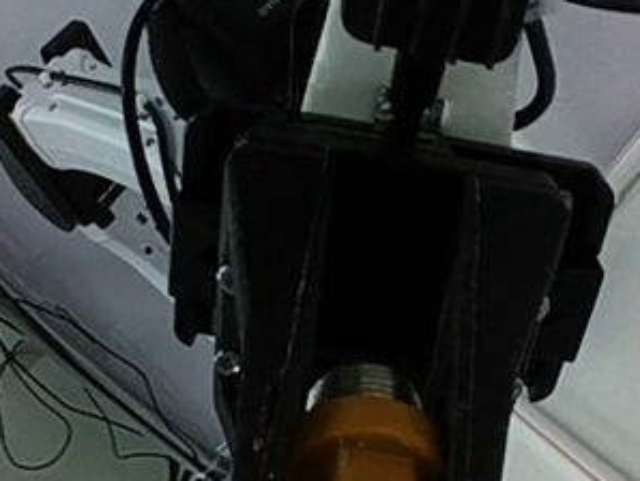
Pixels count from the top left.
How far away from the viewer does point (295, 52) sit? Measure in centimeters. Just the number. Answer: 23.8
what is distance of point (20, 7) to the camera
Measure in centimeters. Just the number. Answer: 68.5
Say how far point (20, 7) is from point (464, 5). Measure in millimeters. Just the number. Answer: 672
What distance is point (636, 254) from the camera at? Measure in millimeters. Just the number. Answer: 624
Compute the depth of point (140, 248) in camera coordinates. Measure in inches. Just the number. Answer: 19.0
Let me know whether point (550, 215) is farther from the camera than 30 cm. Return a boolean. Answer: false
